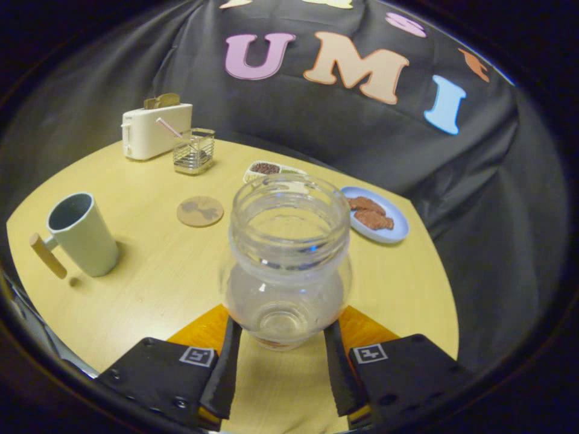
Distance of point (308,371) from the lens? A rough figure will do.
16 cm

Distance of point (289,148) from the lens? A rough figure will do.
73 cm

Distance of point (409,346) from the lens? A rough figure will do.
6 cm

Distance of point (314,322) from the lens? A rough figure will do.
8 cm

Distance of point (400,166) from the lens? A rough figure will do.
64 cm

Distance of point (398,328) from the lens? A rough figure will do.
23 cm

